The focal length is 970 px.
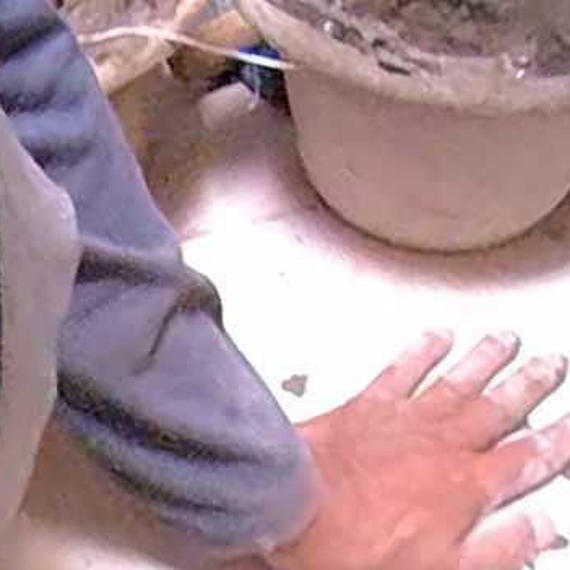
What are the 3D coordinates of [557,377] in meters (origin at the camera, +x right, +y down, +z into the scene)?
(0.139, 0.047, 0.513)

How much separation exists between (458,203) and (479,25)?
170 mm

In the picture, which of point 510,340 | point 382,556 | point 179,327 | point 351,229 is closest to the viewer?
point 179,327

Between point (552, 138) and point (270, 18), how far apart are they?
0.15 m

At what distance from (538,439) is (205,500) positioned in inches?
7.04

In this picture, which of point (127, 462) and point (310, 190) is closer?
point (127, 462)

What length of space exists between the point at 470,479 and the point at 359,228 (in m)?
0.19

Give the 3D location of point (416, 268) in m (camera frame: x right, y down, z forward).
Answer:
(0.077, -0.010, 0.578)

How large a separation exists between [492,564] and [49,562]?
0.643 ft

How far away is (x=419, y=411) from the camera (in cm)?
48.5

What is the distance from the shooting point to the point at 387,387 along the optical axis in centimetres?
49.5

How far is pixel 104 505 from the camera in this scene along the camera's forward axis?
45.6cm

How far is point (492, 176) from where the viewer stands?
1.680 ft

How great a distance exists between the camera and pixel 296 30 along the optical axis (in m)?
0.46

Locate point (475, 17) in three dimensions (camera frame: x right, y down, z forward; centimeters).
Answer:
(12.6, -17.9, 64.7)

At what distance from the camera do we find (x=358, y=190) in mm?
567

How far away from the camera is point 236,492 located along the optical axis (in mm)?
377

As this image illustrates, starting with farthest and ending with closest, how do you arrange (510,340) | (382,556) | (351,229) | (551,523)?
(351,229)
(510,340)
(551,523)
(382,556)

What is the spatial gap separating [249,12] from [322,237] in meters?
0.16

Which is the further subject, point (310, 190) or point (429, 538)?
point (310, 190)

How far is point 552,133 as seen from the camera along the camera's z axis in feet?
1.53

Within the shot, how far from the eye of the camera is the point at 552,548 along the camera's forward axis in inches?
18.18

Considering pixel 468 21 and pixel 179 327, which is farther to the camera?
pixel 468 21
